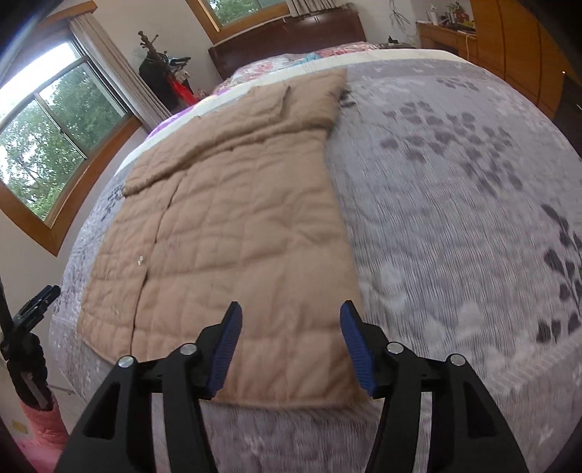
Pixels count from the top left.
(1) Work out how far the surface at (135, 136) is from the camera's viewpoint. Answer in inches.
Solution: 60.2 inches.
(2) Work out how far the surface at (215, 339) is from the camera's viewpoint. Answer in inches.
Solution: 3.3 inches.
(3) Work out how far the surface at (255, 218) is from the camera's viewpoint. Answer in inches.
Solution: 8.0 inches.
